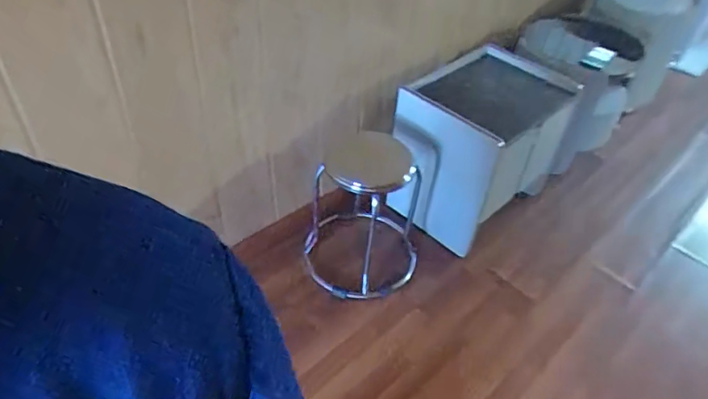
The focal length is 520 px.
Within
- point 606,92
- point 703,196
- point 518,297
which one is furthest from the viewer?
point 703,196

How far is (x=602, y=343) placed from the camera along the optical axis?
145.0 cm

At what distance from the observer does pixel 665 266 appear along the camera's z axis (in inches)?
66.04

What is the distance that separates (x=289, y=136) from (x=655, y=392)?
1.21 m

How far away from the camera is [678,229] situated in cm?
188.0

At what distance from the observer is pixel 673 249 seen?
1.75 m

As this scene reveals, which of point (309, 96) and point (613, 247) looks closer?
point (309, 96)

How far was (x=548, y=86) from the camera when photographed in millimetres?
1579

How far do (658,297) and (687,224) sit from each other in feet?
1.75

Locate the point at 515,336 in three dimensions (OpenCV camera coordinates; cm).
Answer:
(46.9, 39.6, 149.8)

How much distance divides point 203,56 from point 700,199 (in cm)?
184.2

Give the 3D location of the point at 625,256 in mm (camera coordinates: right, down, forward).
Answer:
(895, 188, 1705)

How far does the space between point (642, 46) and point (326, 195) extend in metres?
1.50

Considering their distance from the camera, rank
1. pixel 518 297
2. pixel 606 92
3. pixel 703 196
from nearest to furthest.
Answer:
pixel 518 297 < pixel 606 92 < pixel 703 196

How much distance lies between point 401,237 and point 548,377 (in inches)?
25.76

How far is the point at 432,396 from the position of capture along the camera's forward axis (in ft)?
4.54

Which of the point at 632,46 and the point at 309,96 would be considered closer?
the point at 309,96

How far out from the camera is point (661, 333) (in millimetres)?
1441

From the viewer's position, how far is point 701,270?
1598 millimetres

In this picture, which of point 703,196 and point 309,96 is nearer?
point 309,96

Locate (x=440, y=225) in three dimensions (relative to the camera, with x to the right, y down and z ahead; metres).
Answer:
(0.293, 0.089, 1.749)

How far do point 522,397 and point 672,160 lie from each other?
1.29 m

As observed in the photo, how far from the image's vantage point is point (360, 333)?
60.90 inches
